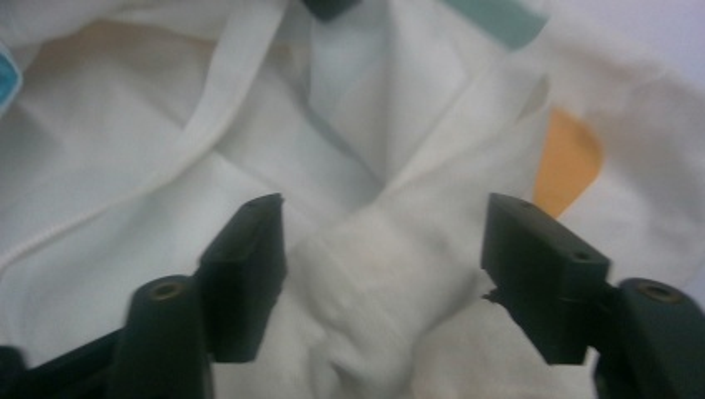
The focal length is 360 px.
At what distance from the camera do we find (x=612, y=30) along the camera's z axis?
25.6cm

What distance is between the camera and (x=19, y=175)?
178 mm

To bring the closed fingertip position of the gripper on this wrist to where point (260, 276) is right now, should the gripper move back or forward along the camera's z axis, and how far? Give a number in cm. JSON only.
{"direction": "back", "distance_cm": 3.5}

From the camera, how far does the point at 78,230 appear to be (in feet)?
0.552

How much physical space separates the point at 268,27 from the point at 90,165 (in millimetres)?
115

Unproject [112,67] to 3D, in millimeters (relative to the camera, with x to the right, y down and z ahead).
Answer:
(-138, -76, 206)

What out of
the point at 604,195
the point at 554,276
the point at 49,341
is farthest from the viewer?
the point at 604,195

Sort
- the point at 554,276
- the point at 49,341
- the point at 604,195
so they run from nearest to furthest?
1. the point at 554,276
2. the point at 49,341
3. the point at 604,195

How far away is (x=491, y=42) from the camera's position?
0.184 m

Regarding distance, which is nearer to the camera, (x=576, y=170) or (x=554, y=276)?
(x=554, y=276)

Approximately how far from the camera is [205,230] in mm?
171

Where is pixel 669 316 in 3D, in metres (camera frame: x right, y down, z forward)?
(0.053, 0.020, 0.060)

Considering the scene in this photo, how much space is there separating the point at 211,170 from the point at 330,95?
0.236ft

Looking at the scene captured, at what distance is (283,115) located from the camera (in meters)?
0.201

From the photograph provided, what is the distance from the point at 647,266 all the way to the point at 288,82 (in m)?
0.204

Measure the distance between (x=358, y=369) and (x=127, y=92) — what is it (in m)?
0.191

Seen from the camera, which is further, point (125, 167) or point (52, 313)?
point (125, 167)

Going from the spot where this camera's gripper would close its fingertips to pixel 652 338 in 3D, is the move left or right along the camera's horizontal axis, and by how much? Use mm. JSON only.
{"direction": "right", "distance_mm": 37}

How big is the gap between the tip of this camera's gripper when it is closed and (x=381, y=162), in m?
0.076

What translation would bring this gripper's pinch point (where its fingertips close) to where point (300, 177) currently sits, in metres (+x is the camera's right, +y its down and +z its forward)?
(-0.035, -0.018, 0.074)

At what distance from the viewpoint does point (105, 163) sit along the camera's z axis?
18.4cm

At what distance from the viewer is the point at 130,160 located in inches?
7.28

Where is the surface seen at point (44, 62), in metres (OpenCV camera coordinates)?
(-0.173, -0.077, 0.202)

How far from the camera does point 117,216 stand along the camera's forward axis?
0.565 ft

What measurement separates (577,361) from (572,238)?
2.5cm

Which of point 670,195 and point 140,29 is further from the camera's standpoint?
point 140,29

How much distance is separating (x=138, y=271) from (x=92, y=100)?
0.344ft
